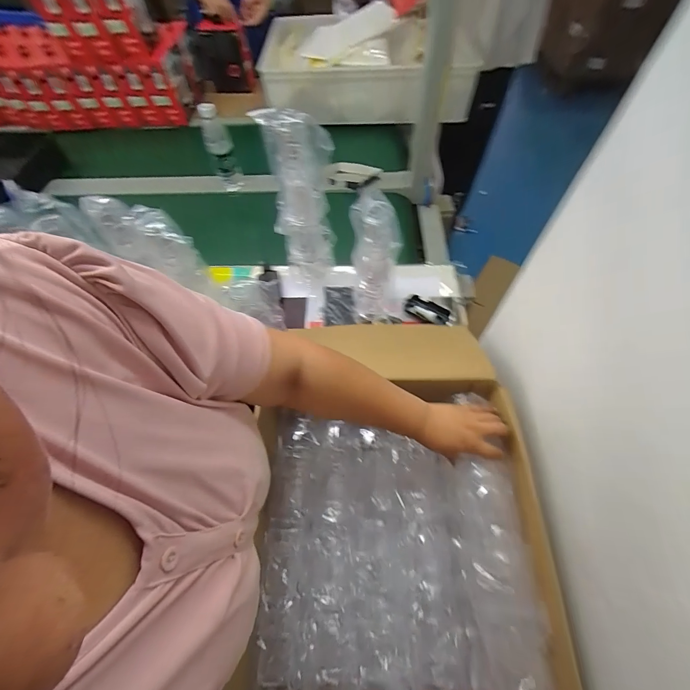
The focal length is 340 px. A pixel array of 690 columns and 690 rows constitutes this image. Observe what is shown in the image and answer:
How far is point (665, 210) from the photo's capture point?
39.1 cm

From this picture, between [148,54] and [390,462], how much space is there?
55.05 inches

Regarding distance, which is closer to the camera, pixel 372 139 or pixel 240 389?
pixel 240 389

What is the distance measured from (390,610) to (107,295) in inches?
21.05

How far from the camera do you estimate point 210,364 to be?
0.951 ft

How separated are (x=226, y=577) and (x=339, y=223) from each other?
951mm

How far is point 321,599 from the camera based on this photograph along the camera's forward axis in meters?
0.49

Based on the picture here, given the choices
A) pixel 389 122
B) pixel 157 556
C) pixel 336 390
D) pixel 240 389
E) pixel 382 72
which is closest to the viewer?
pixel 157 556

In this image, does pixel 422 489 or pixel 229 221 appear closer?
pixel 422 489

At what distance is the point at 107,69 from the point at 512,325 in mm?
1501

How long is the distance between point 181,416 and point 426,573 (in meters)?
0.44

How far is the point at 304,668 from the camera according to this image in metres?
0.46

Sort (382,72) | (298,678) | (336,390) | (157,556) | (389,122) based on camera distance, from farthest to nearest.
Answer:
1. (389,122)
2. (382,72)
3. (298,678)
4. (336,390)
5. (157,556)

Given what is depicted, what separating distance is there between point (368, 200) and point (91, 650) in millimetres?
598

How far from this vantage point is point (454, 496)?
53.4cm

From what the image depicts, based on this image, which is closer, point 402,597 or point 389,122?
point 402,597

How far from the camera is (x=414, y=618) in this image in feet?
1.60

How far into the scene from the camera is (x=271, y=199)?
1.07m

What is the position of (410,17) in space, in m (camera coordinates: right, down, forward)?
(0.220, -1.110, 1.155)

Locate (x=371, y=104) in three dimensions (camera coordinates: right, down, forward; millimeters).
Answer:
(91, -814, 1156)

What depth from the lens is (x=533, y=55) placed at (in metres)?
1.18

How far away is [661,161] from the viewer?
358 mm

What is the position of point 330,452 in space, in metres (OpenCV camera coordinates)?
(-0.024, 0.183, 0.579)
